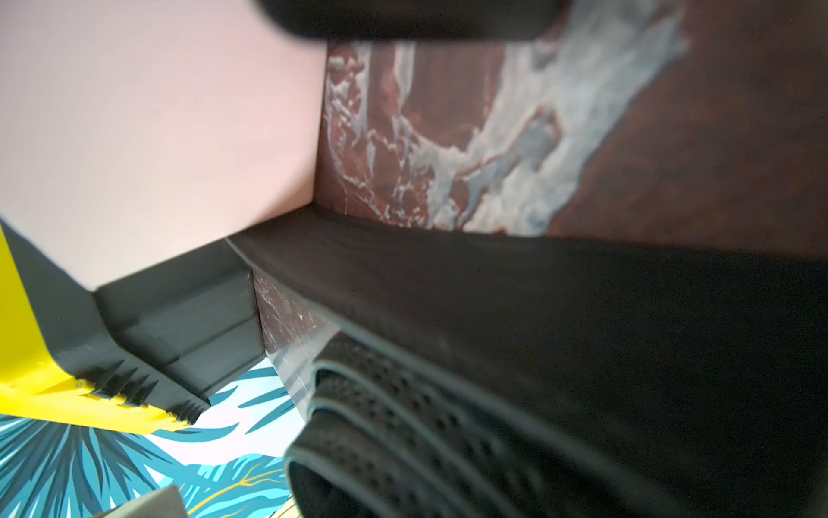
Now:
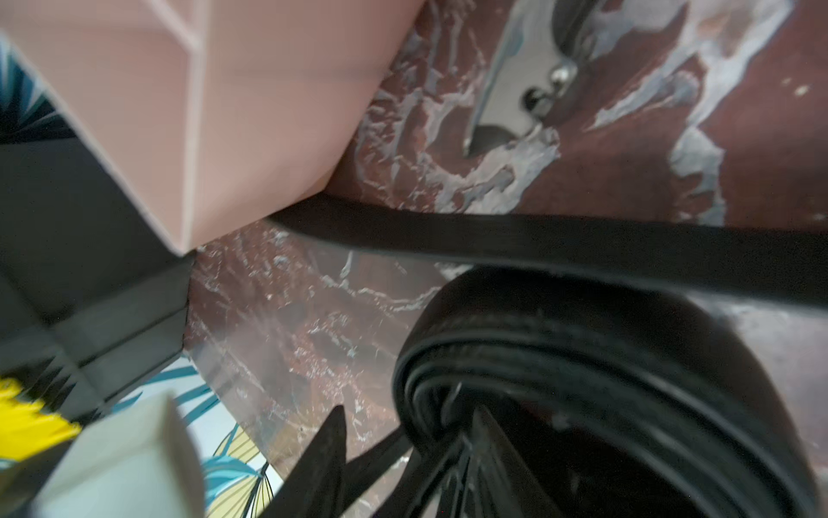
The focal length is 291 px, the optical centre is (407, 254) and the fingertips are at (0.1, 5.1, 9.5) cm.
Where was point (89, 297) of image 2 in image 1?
[152, 307]
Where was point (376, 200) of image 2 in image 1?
[359, 204]
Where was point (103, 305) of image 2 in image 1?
[164, 314]
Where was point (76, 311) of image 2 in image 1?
[142, 319]
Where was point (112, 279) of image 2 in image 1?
[172, 289]
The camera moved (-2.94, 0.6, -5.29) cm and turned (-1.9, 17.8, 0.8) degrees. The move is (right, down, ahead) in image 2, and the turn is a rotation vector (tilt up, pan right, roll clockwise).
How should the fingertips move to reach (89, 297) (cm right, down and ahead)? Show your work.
In image 1: (152, 307)
Lens distortion: small
Without the rotation = (152, 307) rotated by (1.9, -17.8, -0.8) degrees = (-73, 325)
Shift in x = -73 - 89 = -162 px
Pixels from centre = -73 - 407 = -480 px
Depth = (focal length * move right - pixels from centre * move ahead) / shift = (291 * (-2.94) - (-480) * (-5.29)) / (-162) = (-855.54 - 2539.2) / (-162) = -3394.74 / (-162) = 21.0 cm
Right of the camera ≈ -23.0 cm
Down from the camera ≈ 2.9 cm
From the fingertips = (right, down, depth) - fingertips = (-23.0, 2.9, 21.0) - (0.1, 5.1, 9.5) = (-23.1, -2.2, 11.5) cm
Is that point where the fingertips would close? no
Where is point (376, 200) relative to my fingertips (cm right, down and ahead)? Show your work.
In image 1: (359, 204)
Lens distortion: small
Without the rotation = (359, 204) rotated by (1.9, -17.8, -0.8) degrees = (256, 189)
Shift in x = 256 - 376 = -120 px
Pixels from centre = 256 - 407 = -151 px
Depth = (focal length * move right - pixels from centre * move ahead) / shift = (291 * (-2.94) - (-151) * (-5.29)) / (-120) = (-855.54 - 798.79) / (-120) = -1654.33 / (-120) = 13.8 cm
Right of the camera ≈ -1.5 cm
Down from the camera ≈ -2.4 cm
From the fingertips = (right, down, depth) - fingertips = (-1.5, -2.4, 13.8) - (0.1, 5.1, 9.5) = (-1.6, -7.5, 4.3) cm
Is that point where the fingertips would close? no
